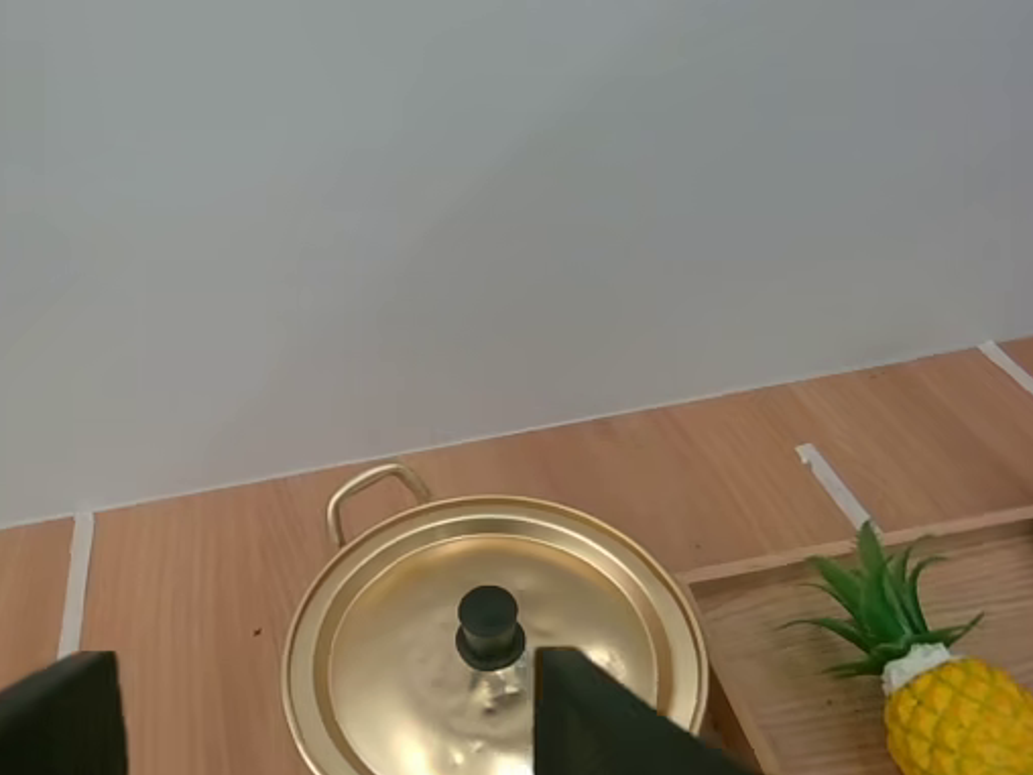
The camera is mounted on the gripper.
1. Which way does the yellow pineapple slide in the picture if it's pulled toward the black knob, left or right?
left
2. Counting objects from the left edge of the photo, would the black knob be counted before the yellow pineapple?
yes
